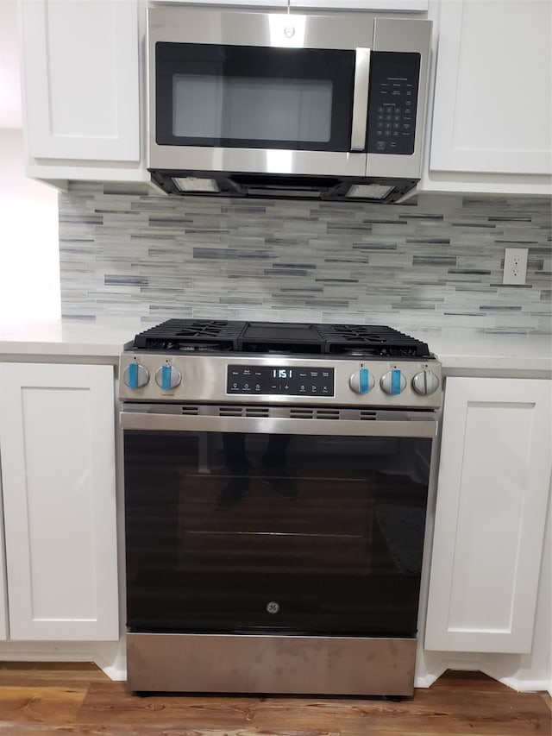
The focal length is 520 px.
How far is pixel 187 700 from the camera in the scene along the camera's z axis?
4.51 feet

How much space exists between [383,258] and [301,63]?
65 cm

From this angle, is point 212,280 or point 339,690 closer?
point 339,690

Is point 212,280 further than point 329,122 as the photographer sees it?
Yes

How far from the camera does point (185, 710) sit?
1341 millimetres

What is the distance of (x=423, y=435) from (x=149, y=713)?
3.25 ft

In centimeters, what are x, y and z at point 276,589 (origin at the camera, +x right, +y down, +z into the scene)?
(0, 57, 133)

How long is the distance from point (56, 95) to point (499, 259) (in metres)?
1.41

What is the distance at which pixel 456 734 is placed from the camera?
1305 millimetres

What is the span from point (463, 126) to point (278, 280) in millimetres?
697

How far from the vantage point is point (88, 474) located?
133cm

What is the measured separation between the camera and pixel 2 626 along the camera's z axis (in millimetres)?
1390

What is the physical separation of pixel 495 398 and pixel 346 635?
720mm

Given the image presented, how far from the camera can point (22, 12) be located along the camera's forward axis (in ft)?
4.29

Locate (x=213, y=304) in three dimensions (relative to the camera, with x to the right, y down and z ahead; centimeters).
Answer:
(-21, -21, 174)

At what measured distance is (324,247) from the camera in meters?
1.72

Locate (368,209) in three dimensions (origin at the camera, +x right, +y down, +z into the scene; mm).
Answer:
(302, -518, 1705)

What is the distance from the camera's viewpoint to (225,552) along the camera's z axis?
1.31 m

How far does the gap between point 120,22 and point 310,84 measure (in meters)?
0.50

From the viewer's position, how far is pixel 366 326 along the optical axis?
1.67 meters

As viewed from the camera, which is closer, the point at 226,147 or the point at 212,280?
the point at 226,147
